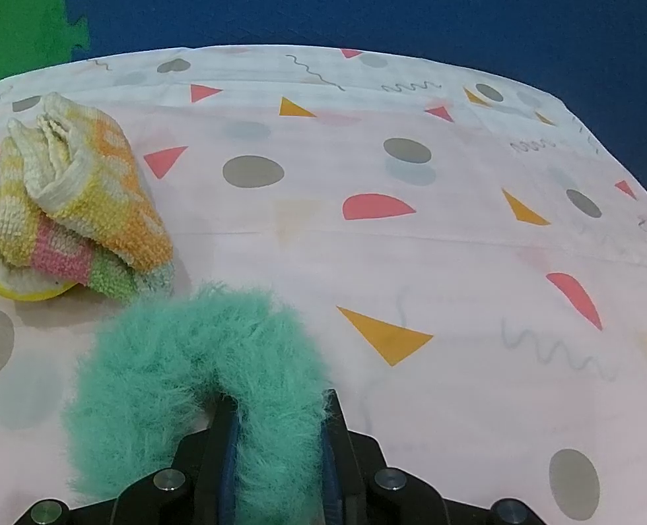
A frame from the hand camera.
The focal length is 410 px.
[request] Is the distance from the camera to the teal fluffy scrunchie at [187, 367] smaller than the distance from the camera to the spot at [205, 488]? Yes or no?
[reply] no
[request] Give the depth of the knitted mitts at [81, 202] relative to the camera. A rough figure will do. Use a full sentence.
[reply] From where the picture was taken, the knitted mitts at [81, 202] is about 10 cm away.
[request] Compare the spot at [568, 185] with the spot at [322, 347]: which one is closer to the camera? Use a full sentence.
[reply] Depth-wise, of the spot at [568, 185] and the spot at [322, 347], the nearer is the spot at [322, 347].
[request] Can you tell if the spot at [622, 280] is closer to the camera than the spot at [572, 145]? Yes or no?
[reply] yes
[request] Say which is nearer to the lens: the spot at [547, 167] or the spot at [502, 245]. Use a full sentence.
[reply] Depth-wise, of the spot at [547, 167] and the spot at [502, 245], the nearer is the spot at [502, 245].
